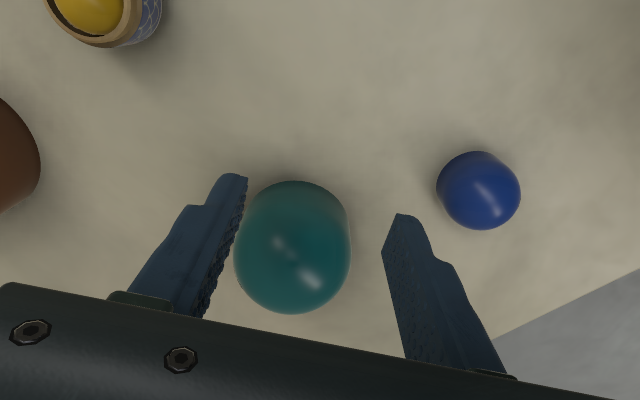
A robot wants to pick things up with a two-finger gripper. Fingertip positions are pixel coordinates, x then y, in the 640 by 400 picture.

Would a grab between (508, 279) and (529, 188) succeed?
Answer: No

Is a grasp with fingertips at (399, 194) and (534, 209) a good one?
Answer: Yes

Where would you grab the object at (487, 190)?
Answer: [[429, 217], [519, 151]]

